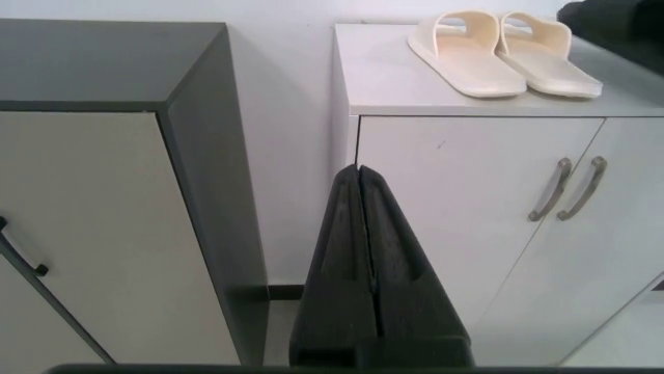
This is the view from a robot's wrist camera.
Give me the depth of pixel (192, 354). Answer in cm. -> 57.4 centimeters.
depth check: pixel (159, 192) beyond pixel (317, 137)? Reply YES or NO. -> NO.
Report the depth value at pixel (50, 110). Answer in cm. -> 27.4 centimeters.
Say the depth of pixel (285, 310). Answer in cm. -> 84.6 centimeters.
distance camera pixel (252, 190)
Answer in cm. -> 63.4 centimeters.
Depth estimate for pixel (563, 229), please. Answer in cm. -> 42.2 centimeters.
